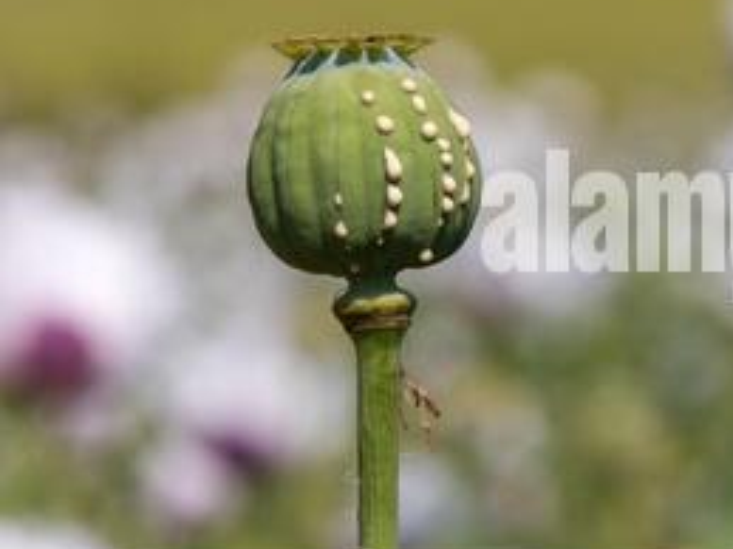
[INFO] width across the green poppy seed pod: 4 centimeters
